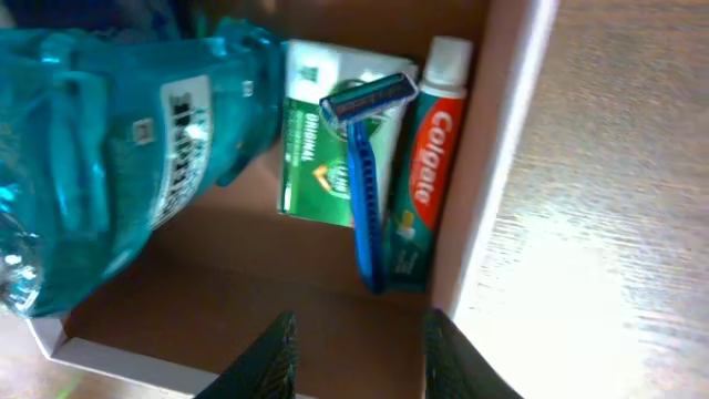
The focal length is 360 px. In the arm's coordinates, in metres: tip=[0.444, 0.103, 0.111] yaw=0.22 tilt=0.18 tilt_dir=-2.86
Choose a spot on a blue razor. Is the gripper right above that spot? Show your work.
Blue razor: pixel (390, 92)
Going straight down, the gripper lands at: (386, 189)
Offset right in the picture ~ 0.000 m
Offset up in the picture ~ 0.048 m
Picture right, in the arm's axes = (cos(yaw), sin(yaw)) = (cos(0.22), sin(0.22)) = (0.976, 0.218)
Picture up, in the arm's axes = (-sin(yaw), cos(yaw)) = (-0.218, 0.976)
Move = offset right * picture right + offset up * picture up = 0.000 * (0.976, 0.218) + 0.048 * (-0.218, 0.976) = (-0.010, 0.047) m
Goal = tip + move = (0.444, 0.103) + (-0.010, 0.047) = (0.434, 0.150) m
Length of the move = sqrt((-0.010)**2 + 0.047**2) = 0.048 m
Lined up (within 0.02 m)? 0.048 >= 0.02, so no
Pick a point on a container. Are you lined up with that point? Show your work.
Container: pixel (239, 264)
Going straight down, the gripper lands at: (386, 189)
Offset right in the picture ~ -0.101 m
Offset up in the picture ~ -0.075 m
Picture right, in the arm's axes = (cos(yaw), sin(yaw)) = (cos(0.22), sin(0.22)) = (0.976, 0.218)
Picture up, in the arm's axes = (-sin(yaw), cos(yaw)) = (-0.218, 0.976)
Move = offset right * picture right + offset up * picture up = -0.101 * (0.976, 0.218) + (-0.075) * (-0.218, 0.976) = (-0.082, -0.095) m
Goal = tip + move = (0.444, 0.103) + (-0.082, -0.095) = (0.362, 0.008) m
Length of the move = sqrt((-0.082)**2 + (-0.095)**2) = 0.125 m
Lined up (within 0.02 m)? 0.125 >= 0.02, so no
